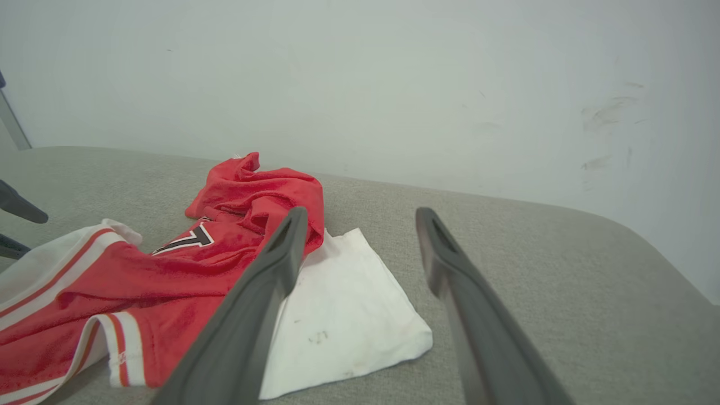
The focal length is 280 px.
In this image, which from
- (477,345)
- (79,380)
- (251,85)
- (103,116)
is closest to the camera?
(477,345)

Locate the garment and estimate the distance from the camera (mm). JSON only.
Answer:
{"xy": [242, 247], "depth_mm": 223}

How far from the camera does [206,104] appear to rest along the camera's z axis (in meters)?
0.597

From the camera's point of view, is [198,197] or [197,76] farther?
[197,76]

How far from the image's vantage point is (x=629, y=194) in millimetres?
516

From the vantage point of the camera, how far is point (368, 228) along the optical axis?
0.309m

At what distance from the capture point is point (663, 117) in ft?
1.448

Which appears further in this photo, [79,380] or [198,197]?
[198,197]

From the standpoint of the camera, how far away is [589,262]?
289 millimetres

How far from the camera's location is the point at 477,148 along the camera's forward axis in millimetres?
534

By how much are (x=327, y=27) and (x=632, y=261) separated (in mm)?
556

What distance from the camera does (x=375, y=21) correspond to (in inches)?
18.27

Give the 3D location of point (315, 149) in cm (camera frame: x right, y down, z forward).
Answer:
(-9.5, -10.9, 60.1)

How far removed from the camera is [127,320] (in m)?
0.157

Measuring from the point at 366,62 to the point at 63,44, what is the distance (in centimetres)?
71.5

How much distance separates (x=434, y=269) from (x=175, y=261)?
19.0 centimetres

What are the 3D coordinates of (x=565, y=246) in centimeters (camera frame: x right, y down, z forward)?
(23.9, 5.4, 31.2)

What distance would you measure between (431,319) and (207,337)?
192 mm
